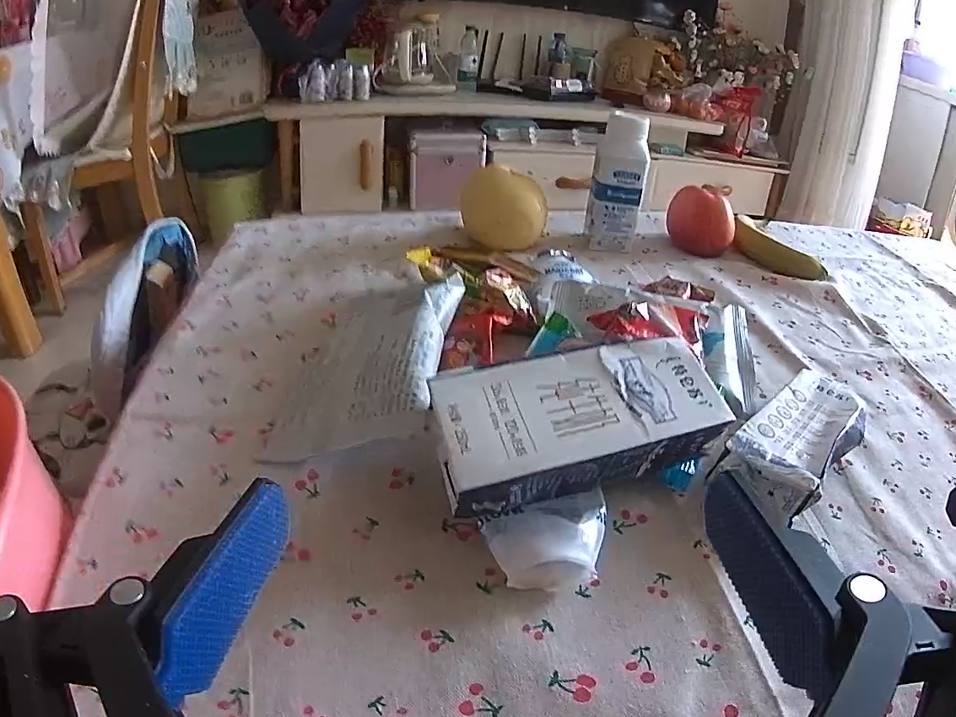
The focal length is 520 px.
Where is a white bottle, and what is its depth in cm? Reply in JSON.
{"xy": [622, 163], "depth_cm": 45.7}
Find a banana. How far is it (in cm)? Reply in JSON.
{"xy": [753, 242], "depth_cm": 51.7}
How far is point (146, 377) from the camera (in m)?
0.292
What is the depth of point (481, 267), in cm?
36.5
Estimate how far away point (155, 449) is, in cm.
24.2
